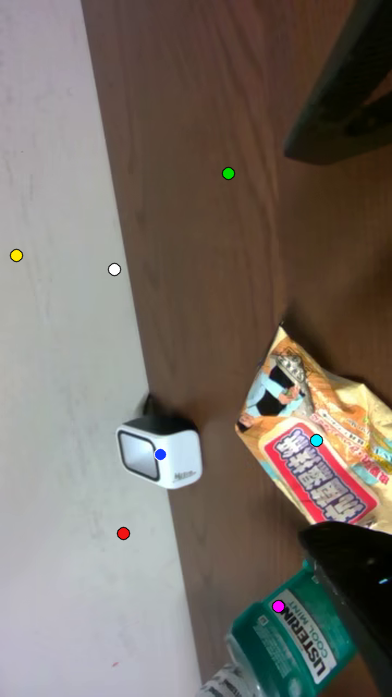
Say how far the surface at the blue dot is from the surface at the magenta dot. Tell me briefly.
Close to 252 millimetres.
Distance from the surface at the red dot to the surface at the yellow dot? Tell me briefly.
Around 505 millimetres.
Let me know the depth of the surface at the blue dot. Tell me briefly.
It's about 497 millimetres away.
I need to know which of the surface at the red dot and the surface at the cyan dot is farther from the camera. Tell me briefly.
The surface at the red dot is more distant.
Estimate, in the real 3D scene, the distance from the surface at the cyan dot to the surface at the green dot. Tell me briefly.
Roughly 253 millimetres in a straight line.
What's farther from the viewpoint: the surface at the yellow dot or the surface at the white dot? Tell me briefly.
The surface at the white dot sits farther back.
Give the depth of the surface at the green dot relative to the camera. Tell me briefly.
It's roughly 335 millimetres from the lens.
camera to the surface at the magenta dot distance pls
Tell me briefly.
281 millimetres or so.
